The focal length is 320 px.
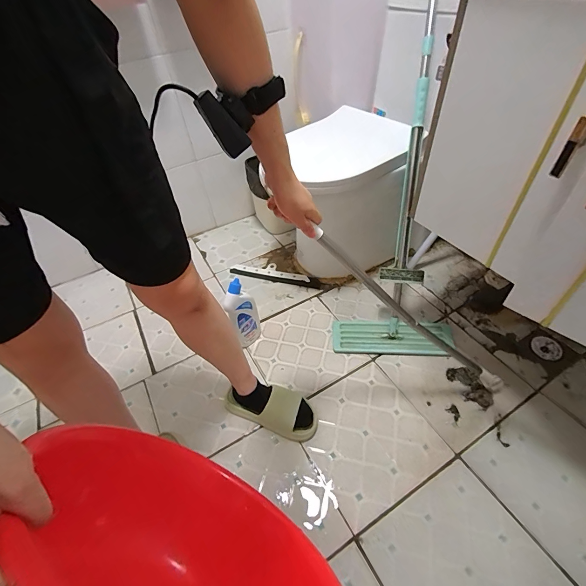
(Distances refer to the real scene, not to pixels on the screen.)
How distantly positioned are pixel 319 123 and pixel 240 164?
1.378ft

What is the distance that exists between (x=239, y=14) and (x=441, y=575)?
2.937 ft

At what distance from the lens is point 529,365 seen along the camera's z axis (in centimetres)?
85.7

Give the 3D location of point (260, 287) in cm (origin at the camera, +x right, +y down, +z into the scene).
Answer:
(-11.6, -1.9, 113.2)

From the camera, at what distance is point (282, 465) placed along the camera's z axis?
2.455 feet

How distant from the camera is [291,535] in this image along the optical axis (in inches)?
17.42

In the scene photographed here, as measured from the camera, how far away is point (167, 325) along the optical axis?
3.388 feet

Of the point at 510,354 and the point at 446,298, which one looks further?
the point at 446,298

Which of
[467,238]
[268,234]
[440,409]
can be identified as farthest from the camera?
[268,234]

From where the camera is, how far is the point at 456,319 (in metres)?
0.988

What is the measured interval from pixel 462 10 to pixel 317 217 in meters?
0.377

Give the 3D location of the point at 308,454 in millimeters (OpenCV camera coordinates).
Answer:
(36, 380, 755)

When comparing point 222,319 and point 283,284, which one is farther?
point 283,284

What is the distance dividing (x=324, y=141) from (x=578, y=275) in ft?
2.991

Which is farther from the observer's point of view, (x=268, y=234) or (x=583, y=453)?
(x=268, y=234)

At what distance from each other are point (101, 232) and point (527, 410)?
0.965 metres

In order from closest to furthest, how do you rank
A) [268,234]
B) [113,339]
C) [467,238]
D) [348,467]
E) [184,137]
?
1. [467,238]
2. [348,467]
3. [113,339]
4. [184,137]
5. [268,234]

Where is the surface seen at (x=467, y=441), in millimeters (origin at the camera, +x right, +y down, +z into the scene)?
(406, 346, 748)

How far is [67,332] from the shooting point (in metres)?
0.504

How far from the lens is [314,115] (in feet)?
3.698

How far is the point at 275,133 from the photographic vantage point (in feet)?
1.307

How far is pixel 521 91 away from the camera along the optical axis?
468 millimetres

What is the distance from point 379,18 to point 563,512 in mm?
1352
